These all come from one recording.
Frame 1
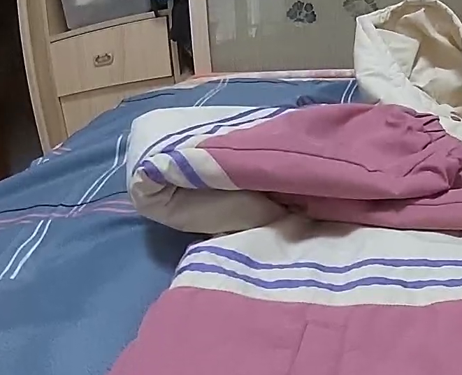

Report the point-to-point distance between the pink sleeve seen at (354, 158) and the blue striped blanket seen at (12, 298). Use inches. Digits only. 11.9
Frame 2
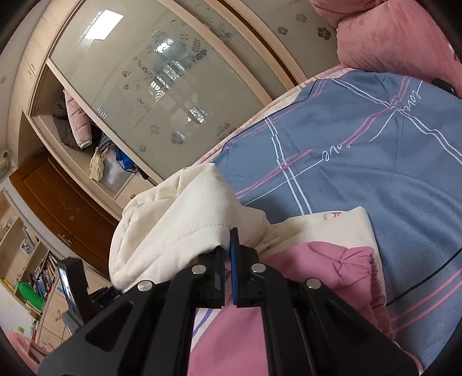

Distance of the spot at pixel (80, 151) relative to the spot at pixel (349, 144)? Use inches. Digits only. 68.8
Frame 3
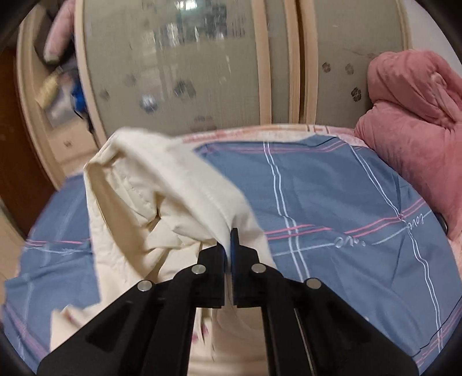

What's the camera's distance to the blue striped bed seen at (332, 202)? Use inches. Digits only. 13.8
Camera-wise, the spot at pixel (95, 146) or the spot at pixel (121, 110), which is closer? spot at pixel (121, 110)
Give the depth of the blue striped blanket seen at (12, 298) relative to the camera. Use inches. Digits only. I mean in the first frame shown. 12.4
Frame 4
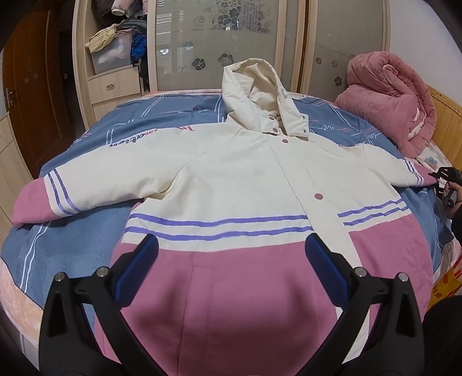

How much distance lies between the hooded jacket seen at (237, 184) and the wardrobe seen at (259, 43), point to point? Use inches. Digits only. 40.1
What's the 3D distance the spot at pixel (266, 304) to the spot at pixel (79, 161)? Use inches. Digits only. 15.9
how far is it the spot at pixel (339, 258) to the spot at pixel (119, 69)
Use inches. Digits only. 53.3
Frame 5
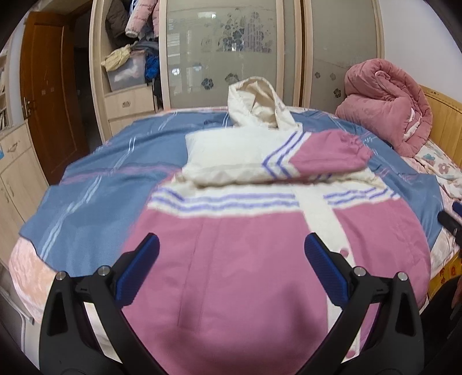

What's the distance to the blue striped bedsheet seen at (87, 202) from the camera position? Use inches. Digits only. 11.0
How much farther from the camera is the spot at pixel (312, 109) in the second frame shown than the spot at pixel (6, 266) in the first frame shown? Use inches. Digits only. 3.7
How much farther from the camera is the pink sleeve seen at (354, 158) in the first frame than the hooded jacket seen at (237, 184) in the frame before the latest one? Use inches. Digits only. 2.4
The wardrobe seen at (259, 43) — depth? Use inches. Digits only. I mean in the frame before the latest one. 32.0
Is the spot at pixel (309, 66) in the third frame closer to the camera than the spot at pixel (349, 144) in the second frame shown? No
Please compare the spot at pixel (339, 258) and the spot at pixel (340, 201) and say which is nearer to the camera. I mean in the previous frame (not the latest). spot at pixel (339, 258)
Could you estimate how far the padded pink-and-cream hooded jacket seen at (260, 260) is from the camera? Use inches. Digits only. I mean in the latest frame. 7.6
